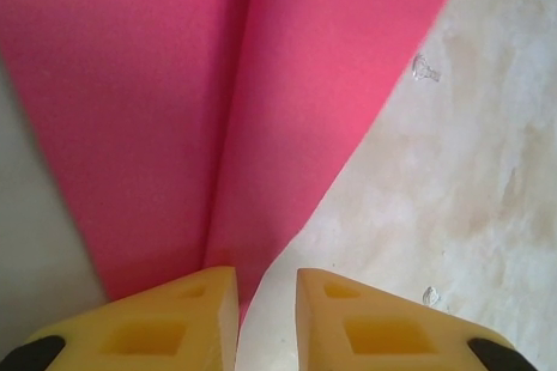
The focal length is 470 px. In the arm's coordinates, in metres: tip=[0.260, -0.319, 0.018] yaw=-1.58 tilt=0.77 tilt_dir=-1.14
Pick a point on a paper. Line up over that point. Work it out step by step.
Paper: pixel (150, 42)
Going straight down, the gripper lands at: (260, 286)
Error right in the image ≈ -0.021 m
Error up in the image ≈ 0.048 m
Image right, in the arm's axes = (cos(yaw), sin(yaw)) = (cos(-1.58), sin(-1.58)) = (-0.009, -1.000)
Image up, in the arm's axes = (-sin(yaw), cos(yaw)) = (1.000, -0.009)
Move = error right × image right + error up × image up = -0.021 × (-0.009, -1.000) + 0.048 × (1.000, -0.009) = (0.048, 0.021) m
Target = tip + move = (0.260, -0.319) + (0.048, 0.021) = (0.308, -0.298) m
Distance to move = √(0.048² + 0.021²) = 0.052 m
Already lined up (within 0.02 m)? 0.052 ≥ 0.02, so no
